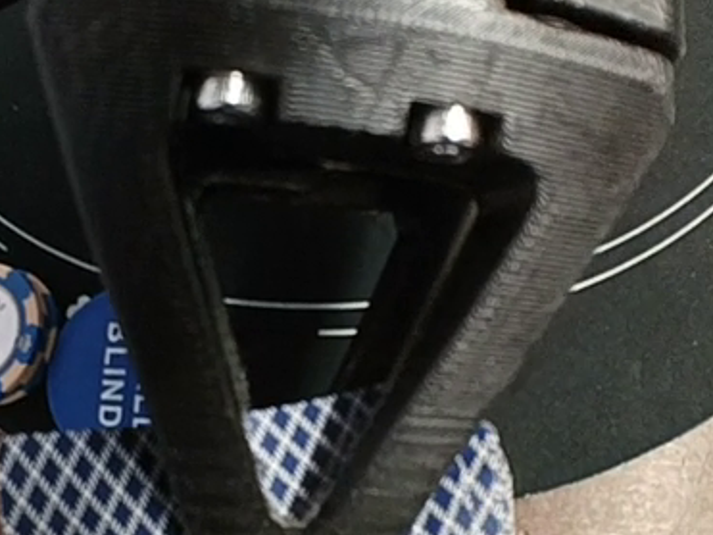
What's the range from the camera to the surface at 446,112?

0.06 m

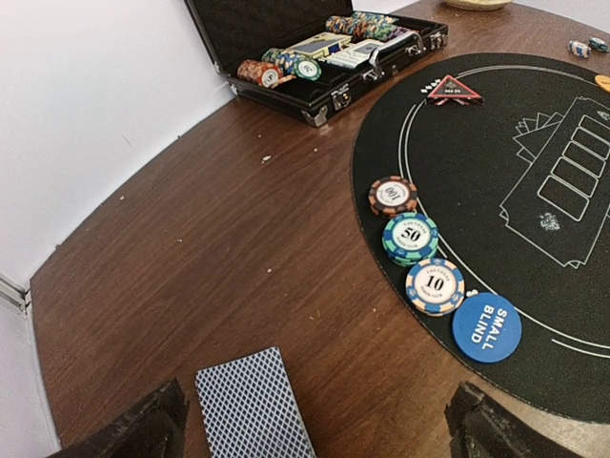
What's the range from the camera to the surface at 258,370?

0.19 m

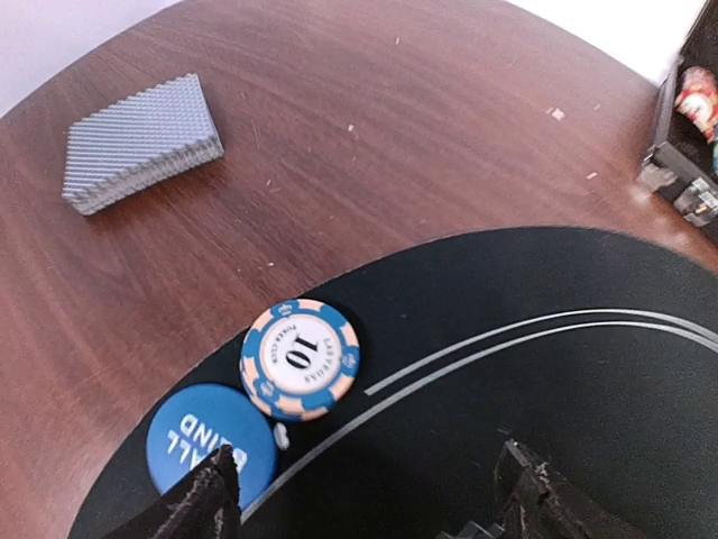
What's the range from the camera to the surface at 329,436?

0.12 m

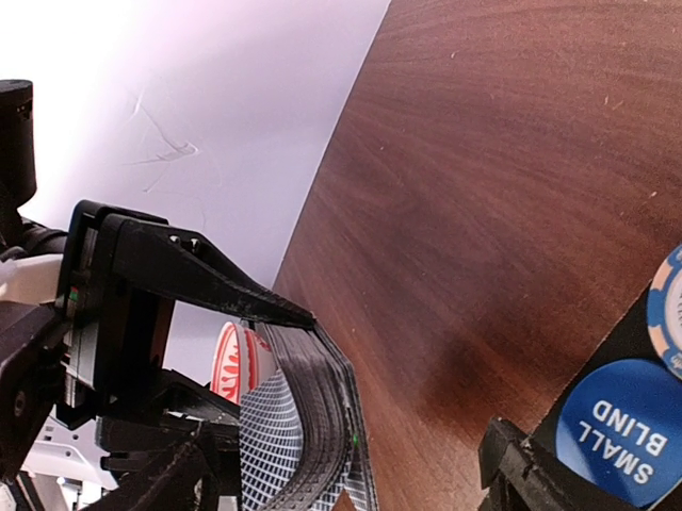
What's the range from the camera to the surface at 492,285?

0.15 m

